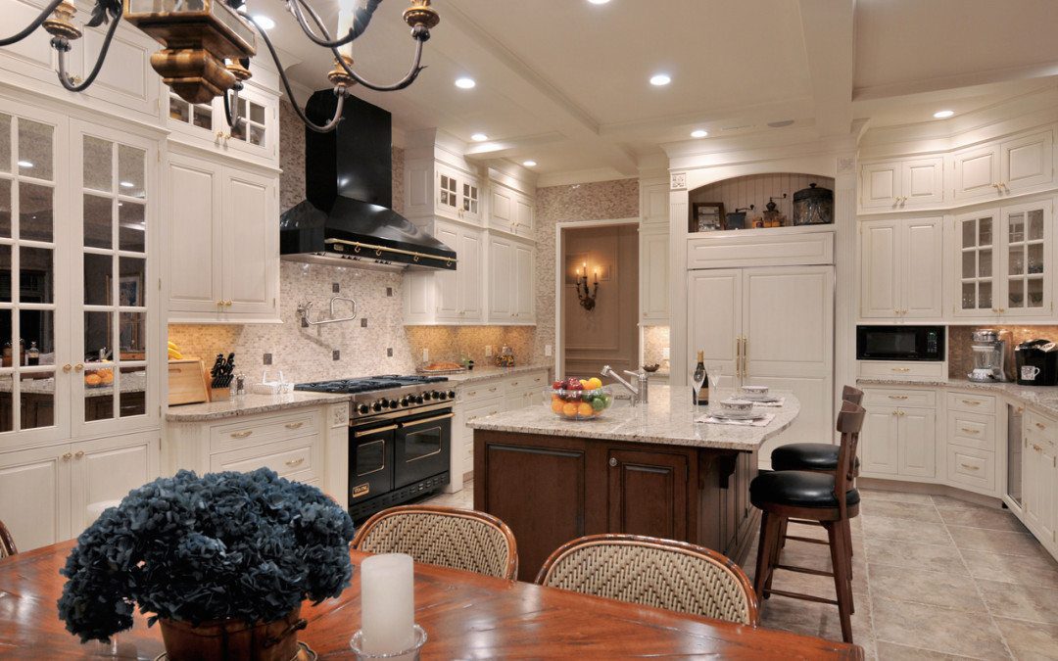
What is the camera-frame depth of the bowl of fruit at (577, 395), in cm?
298.0
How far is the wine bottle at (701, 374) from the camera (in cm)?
355.5
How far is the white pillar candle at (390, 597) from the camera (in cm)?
93.0
